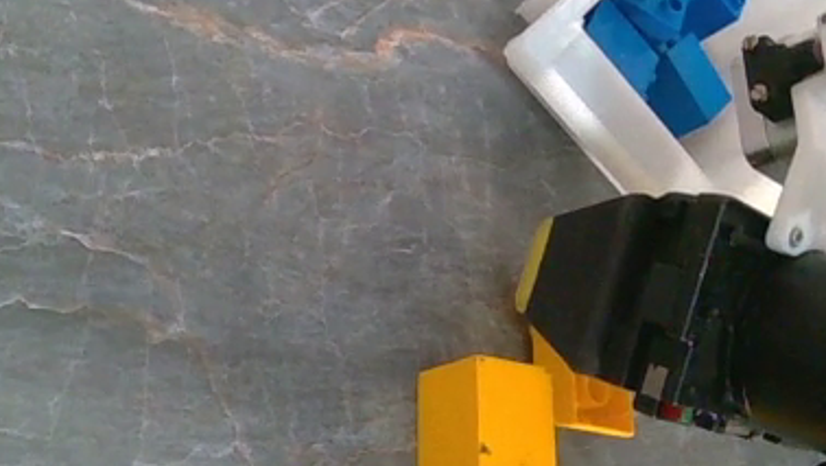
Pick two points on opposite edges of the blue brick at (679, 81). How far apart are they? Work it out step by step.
Actual size ≈ 3.6 cm
Endpoints: (664, 55), (704, 123)
Apparent size = √((704 − 664)² + (123 − 55)²) = 79 px
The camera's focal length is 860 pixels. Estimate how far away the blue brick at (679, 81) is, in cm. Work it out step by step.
Distance from the camera = focal length × actual size ÷ apparent size = 860 × 3.6 ÷ 79 = 39.2 cm
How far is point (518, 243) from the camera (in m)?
0.338
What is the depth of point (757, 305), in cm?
24.2
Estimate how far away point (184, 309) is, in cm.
24.4
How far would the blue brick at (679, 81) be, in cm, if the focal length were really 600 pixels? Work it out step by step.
Distance from the camera = focal length × actual size ÷ apparent size = 600 × 3.6 ÷ 79 = 27.3 cm
